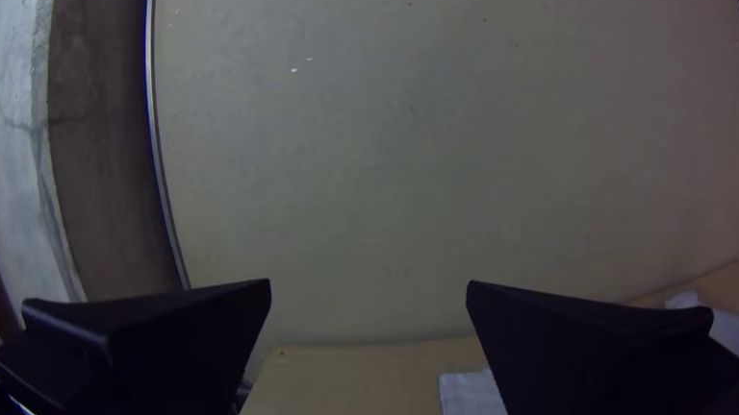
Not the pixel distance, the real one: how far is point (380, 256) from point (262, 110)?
29.8 cm
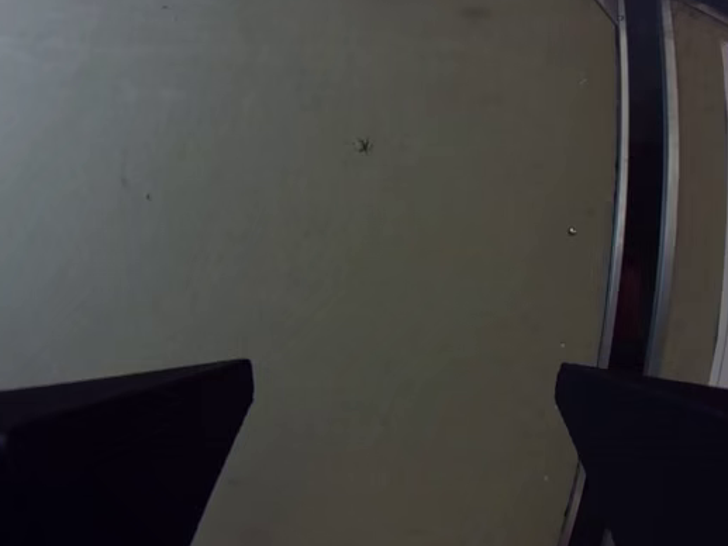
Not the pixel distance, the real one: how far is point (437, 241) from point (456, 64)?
26.0 cm
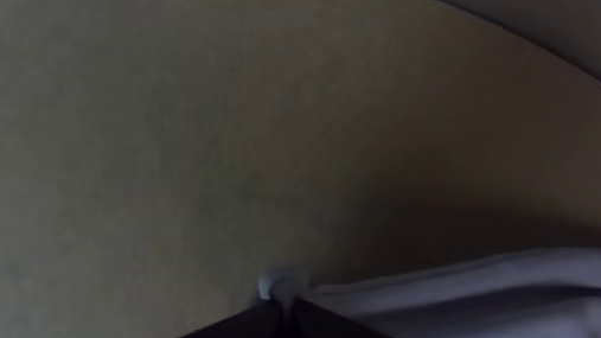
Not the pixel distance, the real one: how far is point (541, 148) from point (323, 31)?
14.5 cm
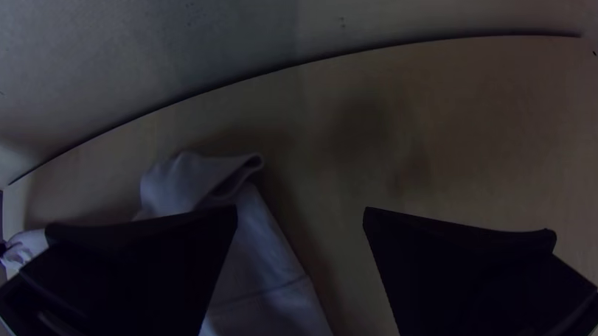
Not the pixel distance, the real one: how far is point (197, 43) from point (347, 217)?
14.1 cm
